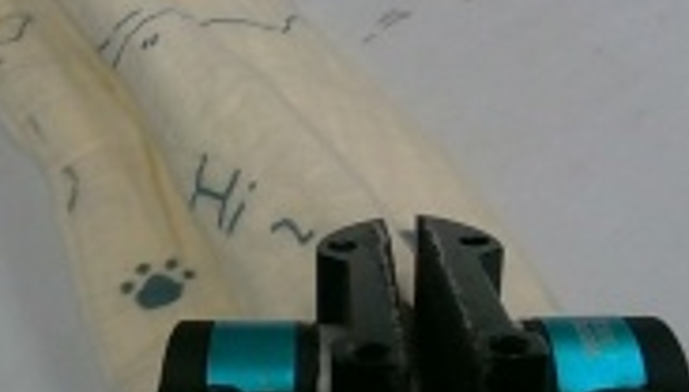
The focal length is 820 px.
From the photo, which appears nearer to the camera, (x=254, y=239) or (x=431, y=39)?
(x=254, y=239)

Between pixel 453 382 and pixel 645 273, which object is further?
pixel 645 273

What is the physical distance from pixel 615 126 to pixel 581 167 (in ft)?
0.047

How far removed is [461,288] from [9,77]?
201 millimetres

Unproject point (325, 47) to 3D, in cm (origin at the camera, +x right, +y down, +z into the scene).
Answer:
(-0.5, -3.9, 22.3)

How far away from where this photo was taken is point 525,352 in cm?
7.8

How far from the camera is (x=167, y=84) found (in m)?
0.192

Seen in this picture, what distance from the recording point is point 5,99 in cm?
24.5

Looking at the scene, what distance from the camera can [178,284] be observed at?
18.5 centimetres

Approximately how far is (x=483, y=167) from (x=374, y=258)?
3.67 inches

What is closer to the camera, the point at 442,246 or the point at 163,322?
the point at 442,246

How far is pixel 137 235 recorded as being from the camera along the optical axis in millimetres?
197

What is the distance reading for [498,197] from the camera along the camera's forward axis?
0.184 m

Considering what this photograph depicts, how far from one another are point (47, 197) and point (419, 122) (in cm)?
10.2

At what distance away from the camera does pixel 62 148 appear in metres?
0.223

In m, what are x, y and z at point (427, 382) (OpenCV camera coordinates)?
(0.010, 0.022, 0.097)

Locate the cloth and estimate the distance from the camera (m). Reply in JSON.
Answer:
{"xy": [160, 50], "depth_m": 0.199}

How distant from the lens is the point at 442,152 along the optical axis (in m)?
0.196
